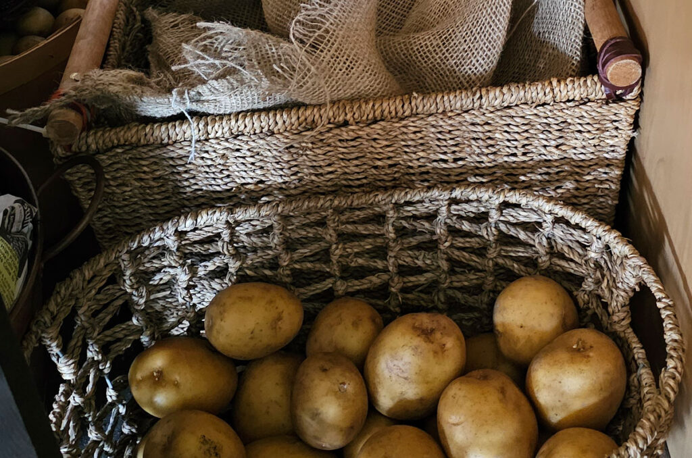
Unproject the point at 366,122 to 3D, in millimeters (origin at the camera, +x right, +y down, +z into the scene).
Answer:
(22, -115, 695)

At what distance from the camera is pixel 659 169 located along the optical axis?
0.69 meters

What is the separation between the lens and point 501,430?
0.57m

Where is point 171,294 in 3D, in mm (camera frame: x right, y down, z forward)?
(-203, 77, 753)

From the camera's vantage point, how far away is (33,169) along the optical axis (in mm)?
846

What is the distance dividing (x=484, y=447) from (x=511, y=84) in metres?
0.38

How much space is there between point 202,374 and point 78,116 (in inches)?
11.6

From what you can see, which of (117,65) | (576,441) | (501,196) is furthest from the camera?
(117,65)

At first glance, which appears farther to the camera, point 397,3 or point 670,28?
point 397,3

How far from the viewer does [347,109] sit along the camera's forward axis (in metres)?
0.69

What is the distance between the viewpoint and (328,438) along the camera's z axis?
0.61 meters

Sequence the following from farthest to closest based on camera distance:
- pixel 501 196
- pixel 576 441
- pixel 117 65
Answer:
pixel 117 65 > pixel 501 196 > pixel 576 441

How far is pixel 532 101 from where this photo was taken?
69 cm

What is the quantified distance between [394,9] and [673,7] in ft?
1.11

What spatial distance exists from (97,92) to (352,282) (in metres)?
0.34

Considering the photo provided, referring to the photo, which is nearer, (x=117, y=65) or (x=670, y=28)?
(x=670, y=28)

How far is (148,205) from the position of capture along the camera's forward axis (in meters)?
0.75

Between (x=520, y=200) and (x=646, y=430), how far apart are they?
0.26 metres

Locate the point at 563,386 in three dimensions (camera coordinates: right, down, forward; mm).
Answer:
(200, 144, 592)

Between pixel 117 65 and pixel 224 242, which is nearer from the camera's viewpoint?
pixel 224 242

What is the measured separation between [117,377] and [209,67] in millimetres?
363

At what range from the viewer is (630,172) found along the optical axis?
2.62 ft

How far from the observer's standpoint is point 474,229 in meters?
0.72
